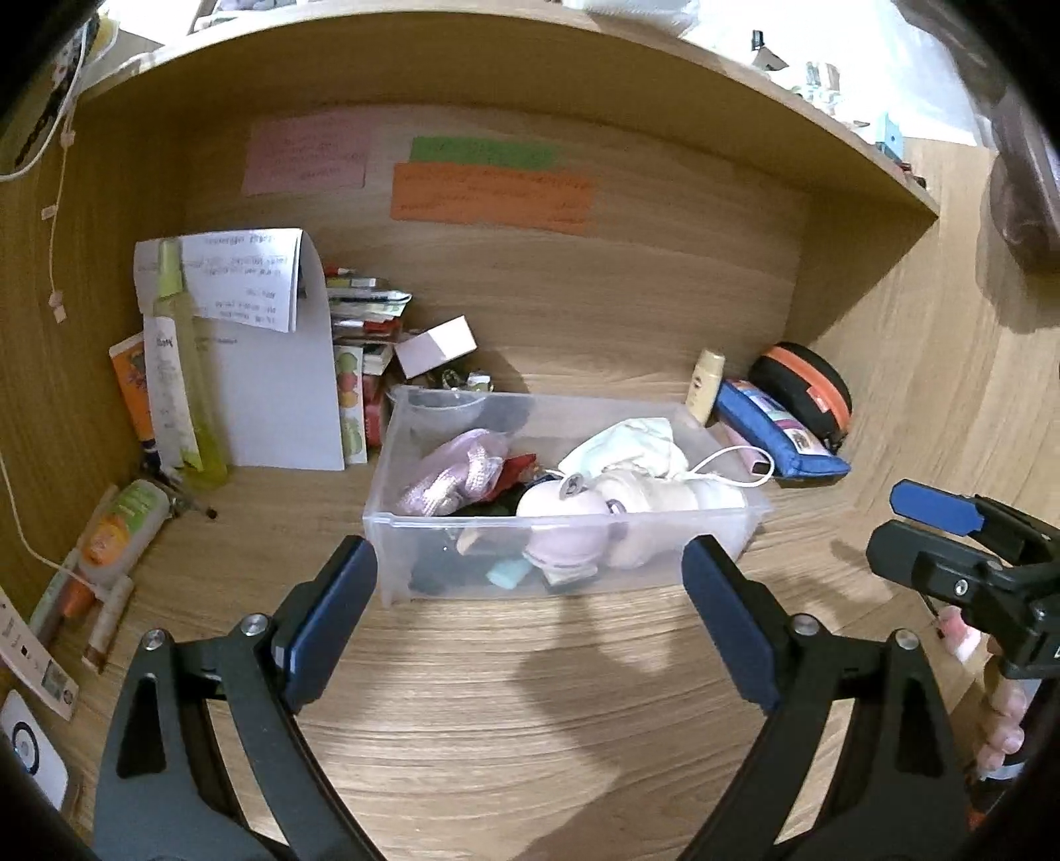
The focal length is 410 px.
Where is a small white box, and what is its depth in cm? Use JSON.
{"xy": [438, 345], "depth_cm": 36.2}
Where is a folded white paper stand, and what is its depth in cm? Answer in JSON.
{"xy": [279, 371], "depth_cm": 29.0}
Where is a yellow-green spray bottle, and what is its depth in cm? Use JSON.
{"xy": [186, 371], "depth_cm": 23.8}
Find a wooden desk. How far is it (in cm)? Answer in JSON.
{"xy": [530, 716], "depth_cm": 17.6}
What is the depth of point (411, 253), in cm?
38.1
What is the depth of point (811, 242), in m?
0.413
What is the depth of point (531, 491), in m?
0.260
